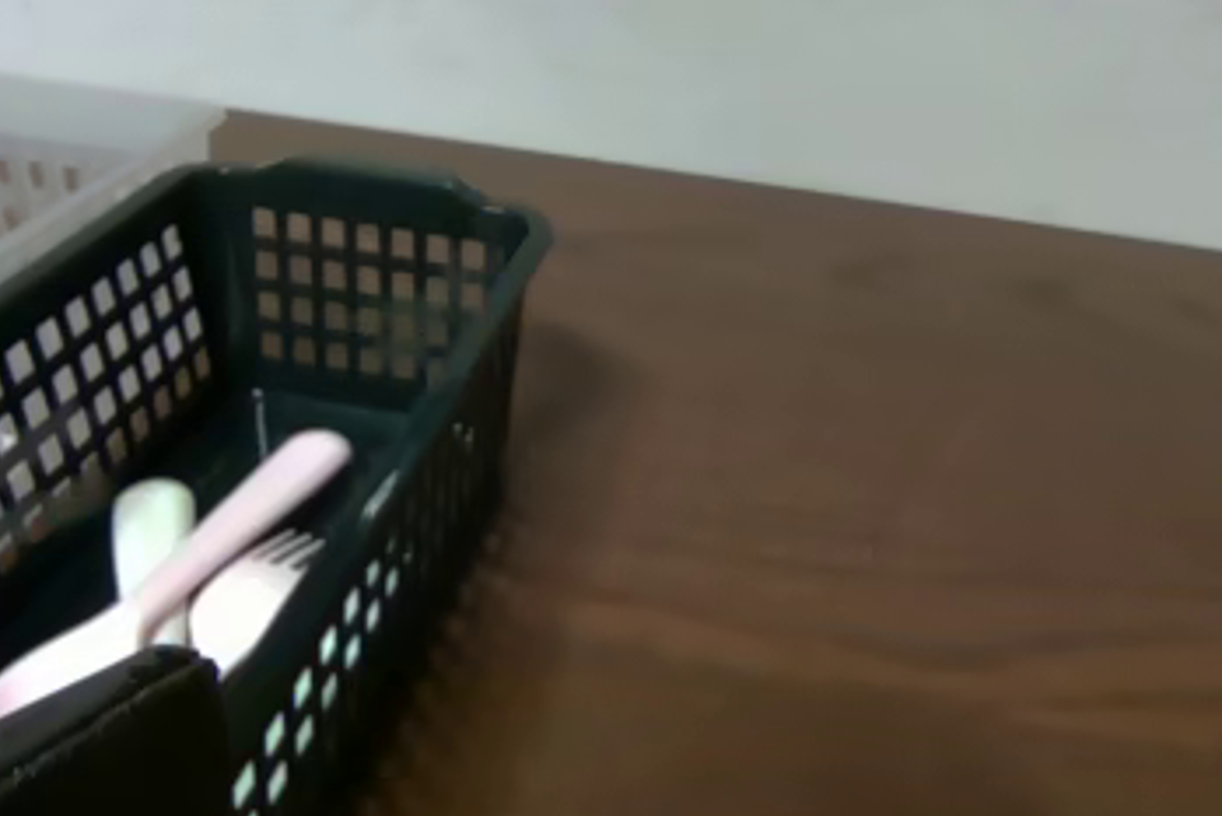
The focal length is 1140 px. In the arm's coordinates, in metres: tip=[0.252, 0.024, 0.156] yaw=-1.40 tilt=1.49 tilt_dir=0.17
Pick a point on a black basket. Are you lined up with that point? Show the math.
Black basket: at (288, 295)
Where the gripper would land if it went straight down: below the image
Offset right in the image ≈ -0.155 m
Offset up in the image ≈ 0.279 m
Image right, in the arm's axes = (cos(yaw), sin(yaw)) = (cos(-1.40), sin(-1.40)) = (0.170, -0.985)
Image up, in the arm's axes = (-sin(yaw), cos(yaw)) = (0.985, 0.170)
Move = offset right × image right + offset up × image up = -0.155 × (0.170, -0.985) + 0.279 × (0.985, 0.170) = (0.248, 0.200) m
New position = tip + move = (0.252, 0.024) + (0.248, 0.200) = (0.500, 0.224) m
Distance to move = √(0.248² + 0.200²) = 0.319 m
Lined up (within 0.02 m)? 0.319 ≥ 0.02, so no
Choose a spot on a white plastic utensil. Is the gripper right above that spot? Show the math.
White plastic utensil: at (313, 453)
Where the gripper would land if it went straight down: below the image
Offset right in the image ≈ -0.137 m
Offset up in the image ≈ 0.237 m
Image right, in the arm's axes = (cos(yaw), sin(yaw)) = (cos(-1.40), sin(-1.40)) = (0.170, -0.985)
Image up, in the arm's axes = (-sin(yaw), cos(yaw)) = (0.985, 0.170)
Move = offset right × image right + offset up × image up = -0.137 × (0.170, -0.985) + 0.237 × (0.985, 0.170) = (0.210, 0.175) m
New position = tip + move = (0.252, 0.024) + (0.210, 0.175) = (0.462, 0.199) m
Distance to move = √(0.210² + 0.175²) = 0.273 m
Lined up (within 0.02 m)? 0.273 ≥ 0.02, so no
